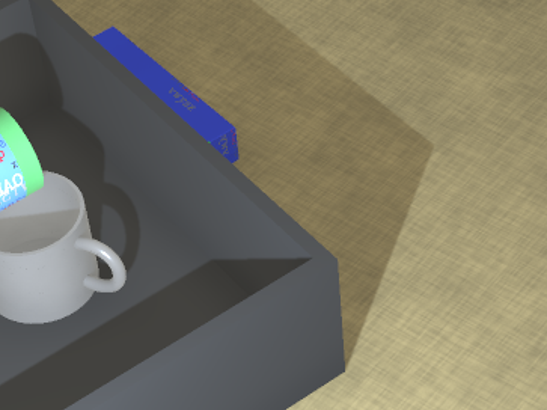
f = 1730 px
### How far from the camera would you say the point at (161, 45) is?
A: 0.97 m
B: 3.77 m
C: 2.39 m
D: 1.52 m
D

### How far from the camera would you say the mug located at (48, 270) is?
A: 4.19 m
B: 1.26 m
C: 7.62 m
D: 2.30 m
B

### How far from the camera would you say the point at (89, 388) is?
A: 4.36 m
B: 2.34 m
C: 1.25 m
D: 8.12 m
C

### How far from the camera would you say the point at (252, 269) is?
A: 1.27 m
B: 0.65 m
A

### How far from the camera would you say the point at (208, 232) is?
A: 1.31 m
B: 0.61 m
A

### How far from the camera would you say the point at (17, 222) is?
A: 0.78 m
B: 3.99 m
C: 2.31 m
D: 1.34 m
D

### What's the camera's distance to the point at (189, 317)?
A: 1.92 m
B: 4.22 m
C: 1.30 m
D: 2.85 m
C

